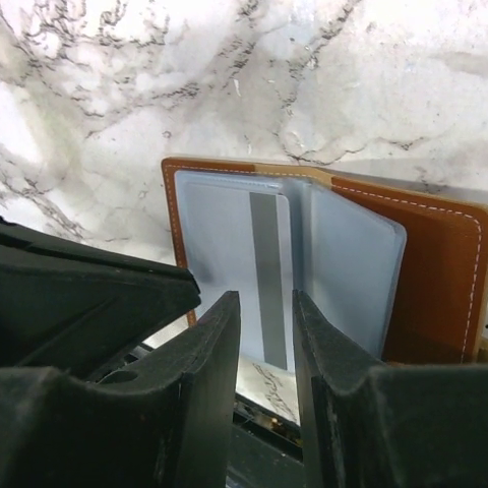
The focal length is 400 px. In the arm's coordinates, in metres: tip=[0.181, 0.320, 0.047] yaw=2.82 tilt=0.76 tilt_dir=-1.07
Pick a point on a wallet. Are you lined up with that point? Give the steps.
Wallet: pixel (392, 261)
Going straight down, the gripper lands at: (295, 278)
Error right in the image ~ 0.044 m
Error up in the image ~ 0.023 m
Image right, in the arm's axes = (cos(yaw), sin(yaw)) = (cos(2.82), sin(2.82)) = (-0.949, 0.316)
Image up, in the arm's axes = (-sin(yaw), cos(yaw)) = (-0.316, -0.949)
Move = error right * image right + error up * image up = 0.044 * (-0.949, 0.316) + 0.023 * (-0.316, -0.949) = (-0.049, -0.008) m
Goal = tip + move = (0.181, 0.320) + (-0.049, -0.008) = (0.132, 0.312) m
Length of the move = sqrt((-0.049)**2 + (-0.008)**2) = 0.050 m
Lined up (within 0.02 m)? 0.050 >= 0.02, so no
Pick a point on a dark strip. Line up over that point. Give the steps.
Dark strip: pixel (263, 203)
Going straight down, the gripper lands at: (295, 278)
Error right in the image ~ -0.014 m
Error up in the image ~ 0.030 m
Image right, in the arm's axes = (cos(yaw), sin(yaw)) = (cos(2.82), sin(2.82)) = (-0.949, 0.316)
Image up, in the arm's axes = (-sin(yaw), cos(yaw)) = (-0.316, -0.949)
Move = error right * image right + error up * image up = -0.014 * (-0.949, 0.316) + 0.030 * (-0.316, -0.949) = (0.004, -0.033) m
Goal = tip + move = (0.181, 0.320) + (0.004, -0.033) = (0.185, 0.287) m
Length of the move = sqrt(0.004**2 + (-0.033)**2) = 0.033 m
Lined up already (within 0.02 m)? 0.033 >= 0.02, so no
